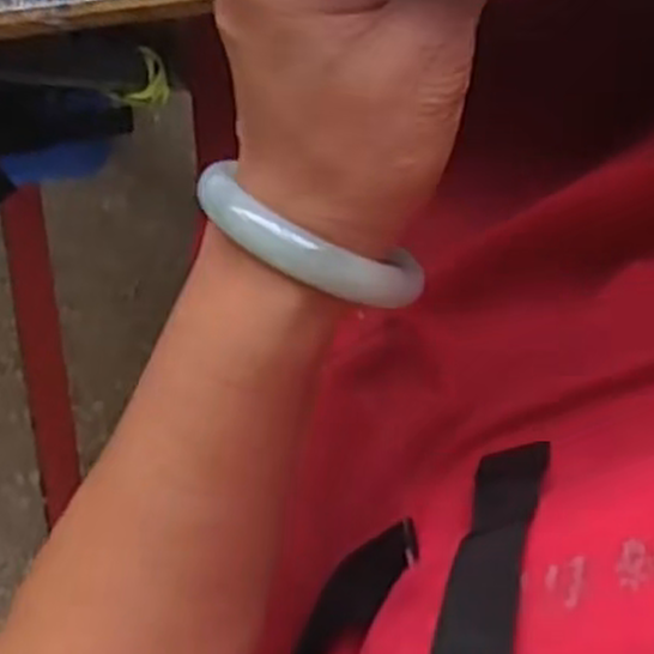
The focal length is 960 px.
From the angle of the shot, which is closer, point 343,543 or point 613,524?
point 613,524

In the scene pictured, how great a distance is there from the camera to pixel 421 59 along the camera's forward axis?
0.762 ft

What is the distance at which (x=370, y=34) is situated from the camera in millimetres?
228

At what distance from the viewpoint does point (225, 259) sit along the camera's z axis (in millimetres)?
265

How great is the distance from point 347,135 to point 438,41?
0.03 m

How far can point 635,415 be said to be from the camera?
1.020 feet

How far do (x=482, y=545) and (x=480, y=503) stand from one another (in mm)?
25

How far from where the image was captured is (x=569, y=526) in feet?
0.93

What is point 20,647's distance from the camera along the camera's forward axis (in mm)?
301

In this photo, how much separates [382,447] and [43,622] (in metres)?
0.13

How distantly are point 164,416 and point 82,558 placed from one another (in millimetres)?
51

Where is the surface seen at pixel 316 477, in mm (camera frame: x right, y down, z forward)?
(-3, 56, 374)

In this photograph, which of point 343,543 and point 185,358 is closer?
point 185,358

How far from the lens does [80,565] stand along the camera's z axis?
0.976 ft

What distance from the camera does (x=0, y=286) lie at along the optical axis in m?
1.15

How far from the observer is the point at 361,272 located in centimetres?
25.7

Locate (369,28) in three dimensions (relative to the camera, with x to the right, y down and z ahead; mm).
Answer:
(10, -73, 228)

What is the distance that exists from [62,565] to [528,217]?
0.678ft

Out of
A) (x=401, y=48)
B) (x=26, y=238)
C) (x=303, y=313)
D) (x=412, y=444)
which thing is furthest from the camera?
(x=26, y=238)

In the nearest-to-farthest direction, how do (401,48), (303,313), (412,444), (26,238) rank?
(401,48), (303,313), (412,444), (26,238)

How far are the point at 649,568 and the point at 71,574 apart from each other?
166 millimetres

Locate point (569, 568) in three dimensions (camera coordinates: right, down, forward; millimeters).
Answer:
(67, 66, 270)
